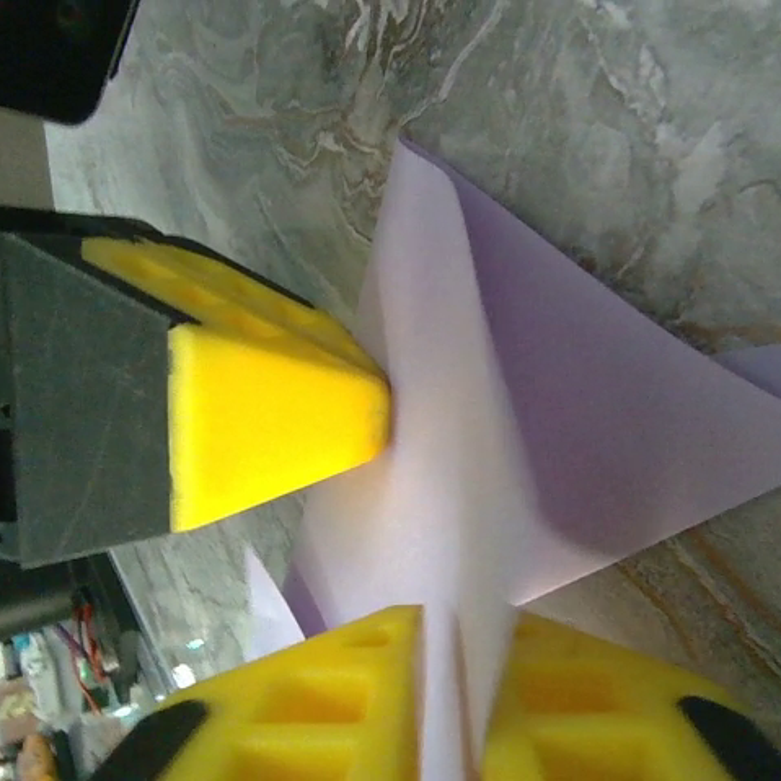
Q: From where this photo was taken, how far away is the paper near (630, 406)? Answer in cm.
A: 8.4 cm
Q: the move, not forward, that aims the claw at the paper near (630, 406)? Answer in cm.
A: right by 2.5 cm and up by 3.4 cm
